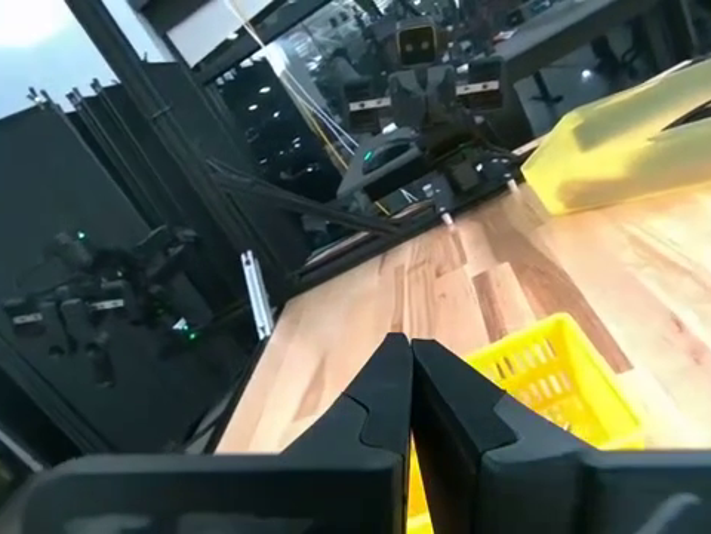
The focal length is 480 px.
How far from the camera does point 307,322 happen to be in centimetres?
71.7

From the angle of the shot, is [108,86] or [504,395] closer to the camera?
[504,395]

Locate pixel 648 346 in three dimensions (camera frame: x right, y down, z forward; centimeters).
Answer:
(20.4, 5.5, 32.8)

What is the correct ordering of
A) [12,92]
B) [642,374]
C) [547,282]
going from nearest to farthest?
[642,374] < [547,282] < [12,92]

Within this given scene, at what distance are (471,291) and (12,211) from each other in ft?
8.32

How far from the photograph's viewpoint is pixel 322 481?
3.5 centimetres

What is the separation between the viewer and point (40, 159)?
8.050 feet

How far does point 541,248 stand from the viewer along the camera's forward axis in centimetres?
52.8

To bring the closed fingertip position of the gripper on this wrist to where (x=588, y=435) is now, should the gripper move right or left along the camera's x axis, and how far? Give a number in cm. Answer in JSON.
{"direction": "right", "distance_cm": 13.2}

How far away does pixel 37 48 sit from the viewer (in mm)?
2686

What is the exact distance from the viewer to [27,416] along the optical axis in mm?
2499

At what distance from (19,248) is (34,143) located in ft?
1.82

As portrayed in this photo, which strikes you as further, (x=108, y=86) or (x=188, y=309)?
(x=108, y=86)

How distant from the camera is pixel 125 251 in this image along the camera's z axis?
2.757 ft

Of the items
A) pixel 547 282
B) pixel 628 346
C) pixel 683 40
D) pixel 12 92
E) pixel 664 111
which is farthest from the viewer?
pixel 683 40

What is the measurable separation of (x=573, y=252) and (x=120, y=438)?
2690 mm

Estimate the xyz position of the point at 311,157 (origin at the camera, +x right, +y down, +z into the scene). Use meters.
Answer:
(-0.358, -0.898, 3.989)

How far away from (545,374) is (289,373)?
1.170ft

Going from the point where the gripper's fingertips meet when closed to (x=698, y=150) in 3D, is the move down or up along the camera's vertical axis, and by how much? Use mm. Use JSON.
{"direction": "up", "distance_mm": 130}

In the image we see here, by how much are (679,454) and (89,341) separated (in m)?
0.81

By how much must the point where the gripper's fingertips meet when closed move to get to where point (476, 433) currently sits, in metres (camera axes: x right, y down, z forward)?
(0.003, 0.002, -0.046)

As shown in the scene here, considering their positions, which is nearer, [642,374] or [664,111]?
[642,374]

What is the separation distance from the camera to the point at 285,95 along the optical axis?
3.84 m

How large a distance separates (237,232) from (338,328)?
11.25 inches

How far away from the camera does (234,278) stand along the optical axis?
91.7cm

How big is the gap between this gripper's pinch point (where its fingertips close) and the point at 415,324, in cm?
43.1

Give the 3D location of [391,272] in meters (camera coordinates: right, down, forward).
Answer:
(0.054, 0.008, 0.713)
